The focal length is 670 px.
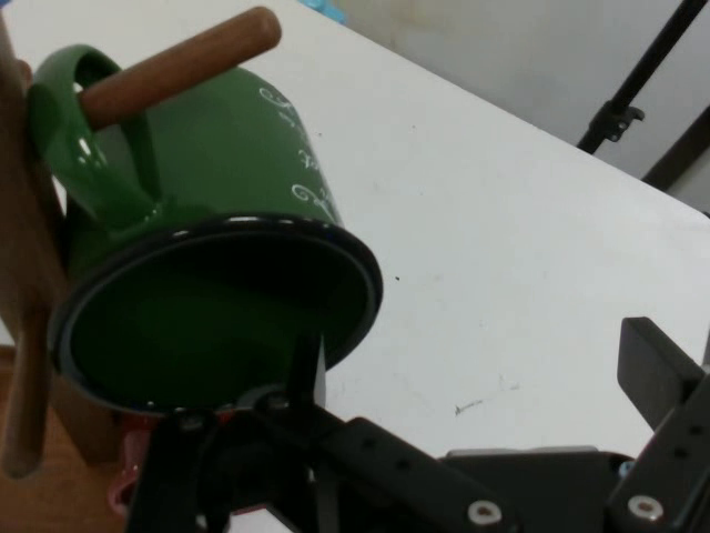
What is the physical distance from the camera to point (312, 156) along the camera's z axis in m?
0.205

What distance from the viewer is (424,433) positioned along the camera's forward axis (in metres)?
0.422

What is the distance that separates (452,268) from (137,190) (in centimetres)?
35.2

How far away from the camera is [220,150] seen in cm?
17.9

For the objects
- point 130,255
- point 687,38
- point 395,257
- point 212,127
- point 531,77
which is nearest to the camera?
point 130,255

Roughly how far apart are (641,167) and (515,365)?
71.3 cm

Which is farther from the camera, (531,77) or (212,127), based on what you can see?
(531,77)

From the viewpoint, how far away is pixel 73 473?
35.4 centimetres

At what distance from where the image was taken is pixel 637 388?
0.550 feet

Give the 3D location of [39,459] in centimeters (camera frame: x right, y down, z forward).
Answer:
(-7.5, 4.6, 16.2)

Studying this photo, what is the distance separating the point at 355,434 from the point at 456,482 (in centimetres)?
2.3

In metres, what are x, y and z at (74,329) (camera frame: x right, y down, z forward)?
(-0.073, 0.016, 0.175)

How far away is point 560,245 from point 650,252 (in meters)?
0.076

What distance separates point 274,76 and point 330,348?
1.251 feet

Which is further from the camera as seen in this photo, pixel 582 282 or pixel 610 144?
pixel 610 144

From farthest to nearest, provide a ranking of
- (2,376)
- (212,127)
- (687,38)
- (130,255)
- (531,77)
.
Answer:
(531,77) > (687,38) > (2,376) > (212,127) > (130,255)

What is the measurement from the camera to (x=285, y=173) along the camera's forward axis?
0.595 ft

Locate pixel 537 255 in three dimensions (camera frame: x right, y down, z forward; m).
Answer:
(0.138, -0.007, 0.511)

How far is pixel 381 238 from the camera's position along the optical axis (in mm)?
492

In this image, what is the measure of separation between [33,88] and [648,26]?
902 mm

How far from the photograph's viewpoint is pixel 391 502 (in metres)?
0.103

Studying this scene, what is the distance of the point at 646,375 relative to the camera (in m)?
0.161
